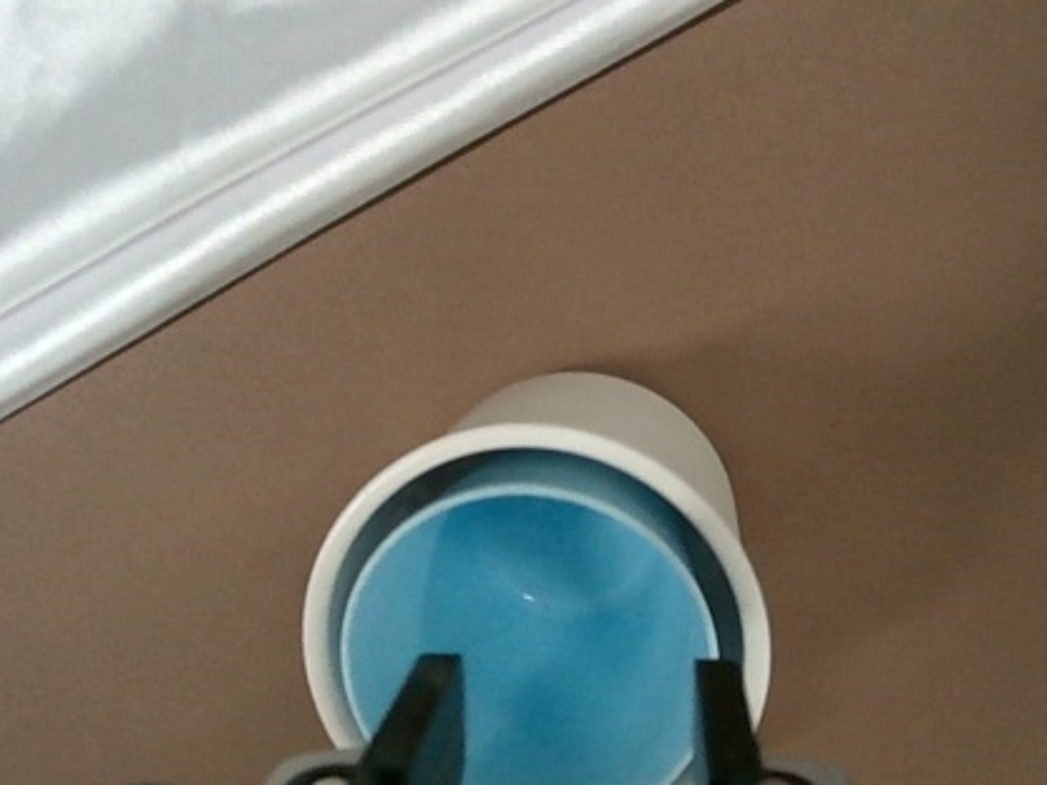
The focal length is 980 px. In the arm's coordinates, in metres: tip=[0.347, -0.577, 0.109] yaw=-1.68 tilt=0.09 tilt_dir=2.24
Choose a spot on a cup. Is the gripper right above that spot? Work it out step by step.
Cup: pixel (554, 542)
Spot straight below the gripper: (621, 548)
Offset right in the image ≈ -0.018 m
Offset up in the image ≈ 0.001 m
Image right, in the arm's axes = (cos(yaw), sin(yaw)) = (cos(-1.68), sin(-1.68)) = (-0.109, -0.994)
Image up, in the arm's axes = (-sin(yaw), cos(yaw)) = (0.994, -0.109)
Move = offset right × image right + offset up × image up = -0.018 × (-0.109, -0.994) + 0.001 × (0.994, -0.109) = (0.003, 0.018) m
Target = tip + move = (0.347, -0.577) + (0.003, 0.018) = (0.350, -0.559) m
Length of the move = √(0.003² + 0.018²) = 0.018 m
Lined up (within 0.02 m)? 0.018 < 0.02, so yes
